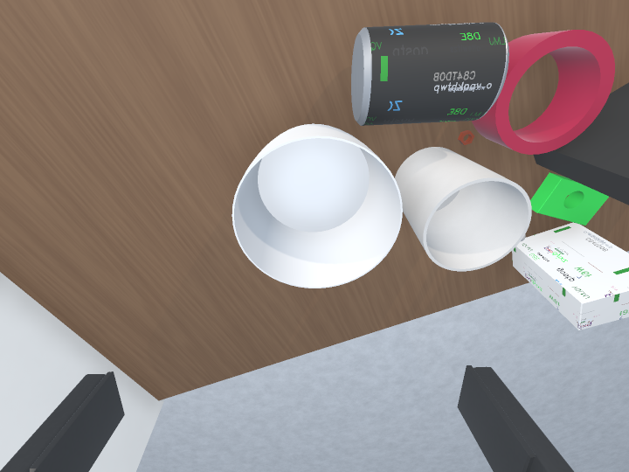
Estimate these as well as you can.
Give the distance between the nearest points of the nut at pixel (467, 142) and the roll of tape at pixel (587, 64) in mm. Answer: ~6mm
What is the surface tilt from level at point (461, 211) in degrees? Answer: ~88°
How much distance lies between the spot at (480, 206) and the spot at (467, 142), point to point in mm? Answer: ~71mm
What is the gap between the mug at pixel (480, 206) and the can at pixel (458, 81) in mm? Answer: ~32mm
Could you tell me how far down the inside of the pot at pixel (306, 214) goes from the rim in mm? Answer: ~94mm
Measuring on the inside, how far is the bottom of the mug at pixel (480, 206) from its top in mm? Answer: ~106mm
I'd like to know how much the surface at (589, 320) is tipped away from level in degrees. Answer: ~0°
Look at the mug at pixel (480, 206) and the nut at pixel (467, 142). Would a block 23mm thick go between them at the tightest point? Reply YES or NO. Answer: NO
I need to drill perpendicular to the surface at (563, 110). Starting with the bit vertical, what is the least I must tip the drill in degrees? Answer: ~90°
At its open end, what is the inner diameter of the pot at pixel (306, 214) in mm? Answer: ~142mm
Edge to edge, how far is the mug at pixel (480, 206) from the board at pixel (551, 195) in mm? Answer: ~63mm
